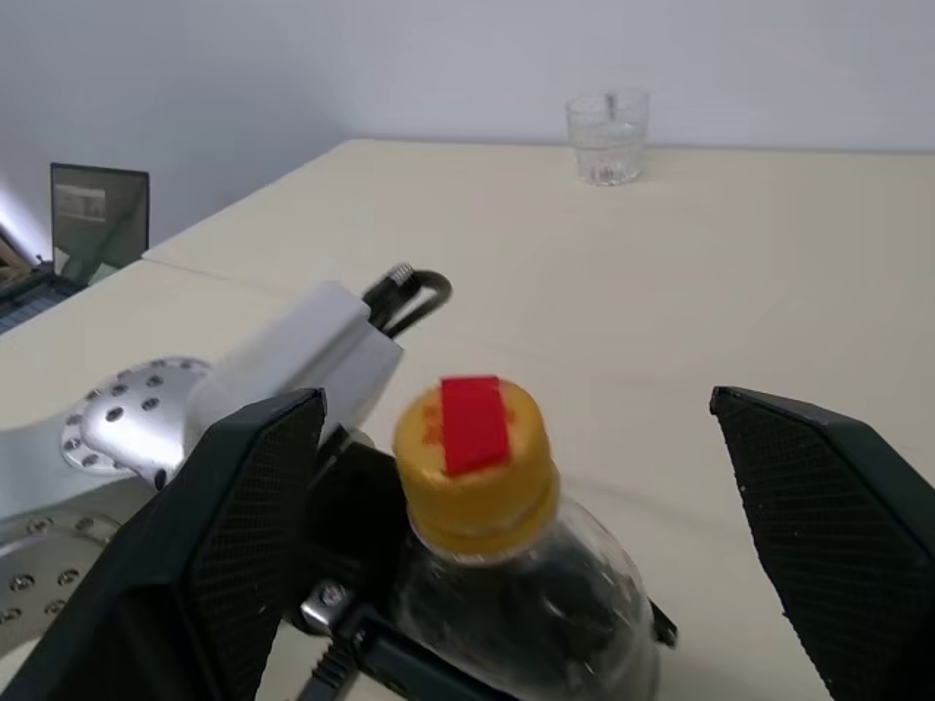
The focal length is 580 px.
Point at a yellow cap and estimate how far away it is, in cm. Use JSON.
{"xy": [479, 508], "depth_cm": 10.0}
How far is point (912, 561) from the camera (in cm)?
5.9
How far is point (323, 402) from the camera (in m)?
0.11
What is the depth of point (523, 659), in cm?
12.1
